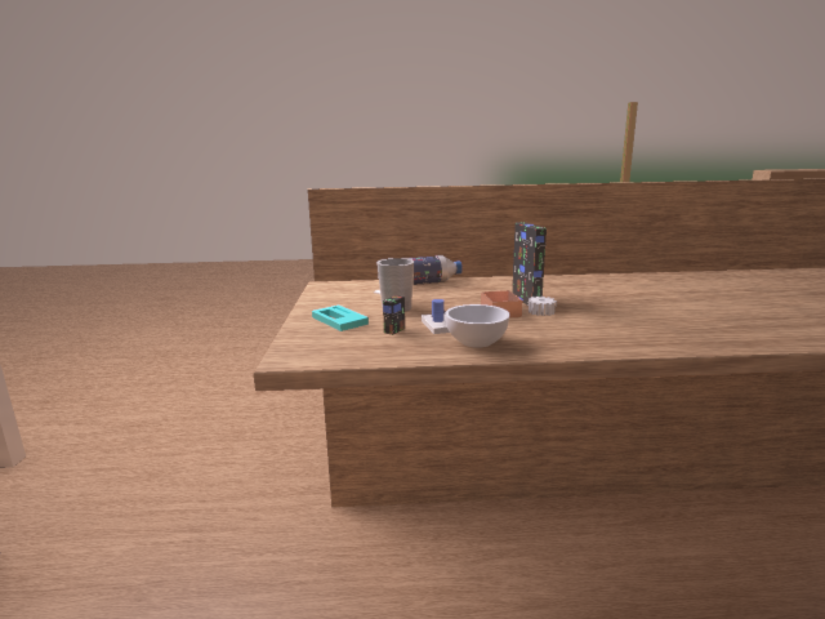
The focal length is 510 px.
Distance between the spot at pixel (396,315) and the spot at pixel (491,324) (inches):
7 inches
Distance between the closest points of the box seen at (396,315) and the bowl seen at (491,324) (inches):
3 inches
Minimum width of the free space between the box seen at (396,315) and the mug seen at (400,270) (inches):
3 inches
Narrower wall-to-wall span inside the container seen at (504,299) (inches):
2 inches
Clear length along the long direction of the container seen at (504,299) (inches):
3 inches
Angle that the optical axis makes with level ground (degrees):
17 deg
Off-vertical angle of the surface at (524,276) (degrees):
0 deg
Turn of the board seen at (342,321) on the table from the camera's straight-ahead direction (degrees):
38 deg
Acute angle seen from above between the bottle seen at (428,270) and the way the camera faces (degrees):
74 deg
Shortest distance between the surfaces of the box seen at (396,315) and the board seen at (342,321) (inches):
2 inches
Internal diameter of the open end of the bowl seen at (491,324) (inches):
4 inches
